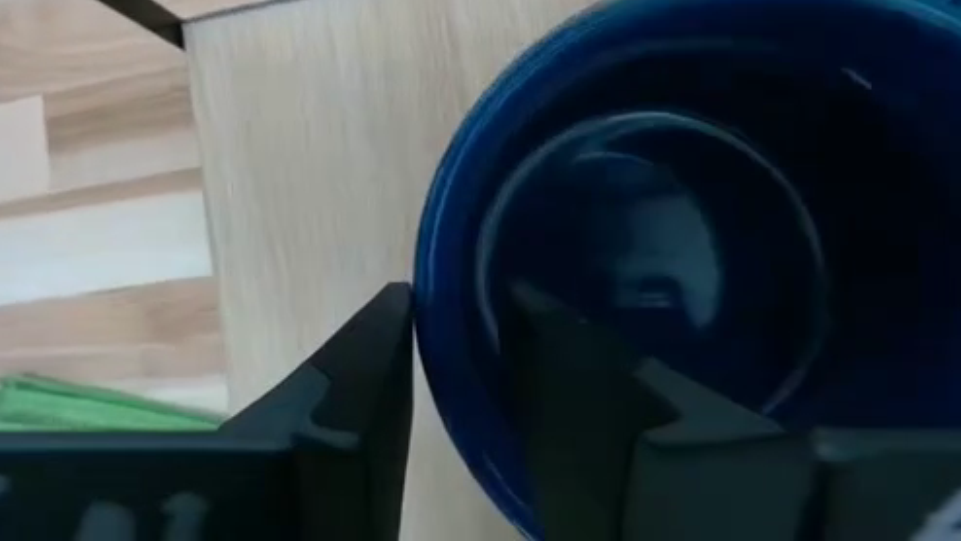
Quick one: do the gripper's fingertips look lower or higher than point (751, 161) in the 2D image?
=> Lower.
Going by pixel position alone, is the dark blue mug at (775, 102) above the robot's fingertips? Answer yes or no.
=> Yes.
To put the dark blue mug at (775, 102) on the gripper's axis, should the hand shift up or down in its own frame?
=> Up.
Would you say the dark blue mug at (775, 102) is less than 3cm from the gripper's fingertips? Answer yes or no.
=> No.
